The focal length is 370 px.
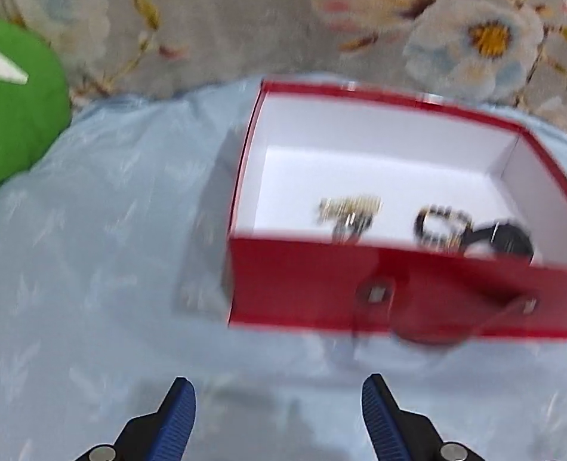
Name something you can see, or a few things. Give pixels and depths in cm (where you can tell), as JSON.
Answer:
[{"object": "red box", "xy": [426, 290], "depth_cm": 22.9}, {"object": "pearl strand", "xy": [348, 206]}, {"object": "beaded bracelet", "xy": [438, 224]}, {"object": "black band", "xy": [504, 239]}]

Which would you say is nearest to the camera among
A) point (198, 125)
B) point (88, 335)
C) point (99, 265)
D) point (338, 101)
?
point (88, 335)

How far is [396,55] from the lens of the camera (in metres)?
0.479

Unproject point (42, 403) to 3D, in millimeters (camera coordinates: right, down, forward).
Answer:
(-176, 118, 202)

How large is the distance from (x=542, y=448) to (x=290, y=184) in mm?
346

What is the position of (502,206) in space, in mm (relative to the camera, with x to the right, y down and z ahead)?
(268, -38, 396)

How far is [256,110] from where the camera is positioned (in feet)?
1.102

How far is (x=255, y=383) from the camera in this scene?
23.2 cm

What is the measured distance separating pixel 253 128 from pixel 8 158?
1.215 feet

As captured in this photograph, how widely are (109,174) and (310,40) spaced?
1.056 ft

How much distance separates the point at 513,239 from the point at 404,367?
7.00 inches

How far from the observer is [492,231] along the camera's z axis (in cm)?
32.7

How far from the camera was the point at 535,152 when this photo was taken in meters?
0.360

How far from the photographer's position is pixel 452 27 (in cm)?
42.6

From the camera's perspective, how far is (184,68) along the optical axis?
49.9 cm

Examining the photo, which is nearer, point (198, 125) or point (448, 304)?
point (448, 304)

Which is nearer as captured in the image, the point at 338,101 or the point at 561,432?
the point at 561,432

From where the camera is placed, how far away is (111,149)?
42.8cm
